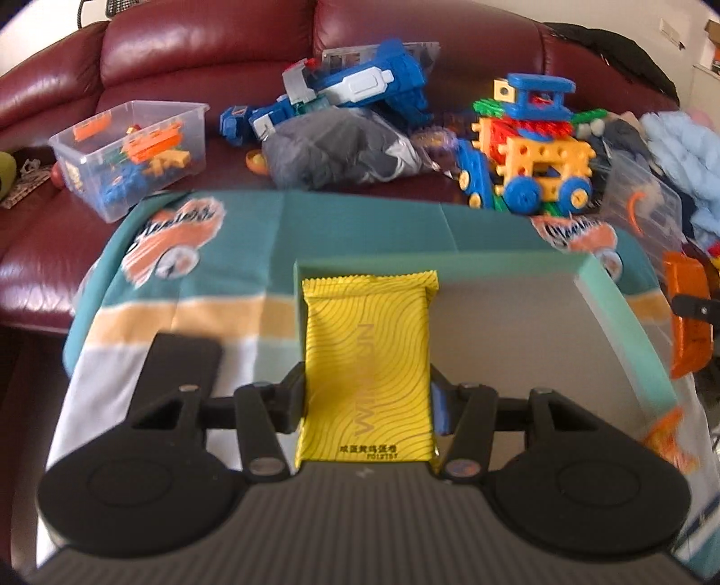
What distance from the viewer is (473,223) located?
0.47 metres

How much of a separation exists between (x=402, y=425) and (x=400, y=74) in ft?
2.27

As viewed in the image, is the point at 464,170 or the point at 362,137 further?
the point at 464,170

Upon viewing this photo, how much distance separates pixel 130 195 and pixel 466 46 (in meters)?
0.93

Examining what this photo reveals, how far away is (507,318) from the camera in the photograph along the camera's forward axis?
35.9 centimetres

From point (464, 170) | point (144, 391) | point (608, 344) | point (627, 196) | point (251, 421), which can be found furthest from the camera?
point (627, 196)

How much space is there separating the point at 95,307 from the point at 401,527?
1.510 ft

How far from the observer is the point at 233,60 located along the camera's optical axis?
0.73m

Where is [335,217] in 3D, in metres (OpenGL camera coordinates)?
(-0.037, 0.097, -0.446)

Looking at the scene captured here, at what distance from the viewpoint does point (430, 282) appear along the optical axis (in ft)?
0.52

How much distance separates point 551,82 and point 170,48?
98.2 centimetres

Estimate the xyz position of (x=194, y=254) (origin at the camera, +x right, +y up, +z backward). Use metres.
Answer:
(-0.211, 0.043, -0.380)

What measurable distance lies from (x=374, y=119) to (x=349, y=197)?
0.755 ft

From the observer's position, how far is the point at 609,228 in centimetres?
45.8

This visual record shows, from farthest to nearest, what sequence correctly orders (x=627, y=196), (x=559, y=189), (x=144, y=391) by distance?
1. (x=627, y=196)
2. (x=559, y=189)
3. (x=144, y=391)

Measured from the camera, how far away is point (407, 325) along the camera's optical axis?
14.9 centimetres

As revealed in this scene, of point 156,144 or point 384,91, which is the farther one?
point 384,91

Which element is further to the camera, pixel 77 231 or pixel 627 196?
pixel 627 196

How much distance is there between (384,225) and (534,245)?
231 mm

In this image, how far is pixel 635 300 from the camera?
1.373ft

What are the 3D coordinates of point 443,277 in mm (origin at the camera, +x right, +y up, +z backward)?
(86, 12, -354)

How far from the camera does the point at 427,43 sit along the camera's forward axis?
2.113 ft

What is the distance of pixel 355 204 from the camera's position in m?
0.47
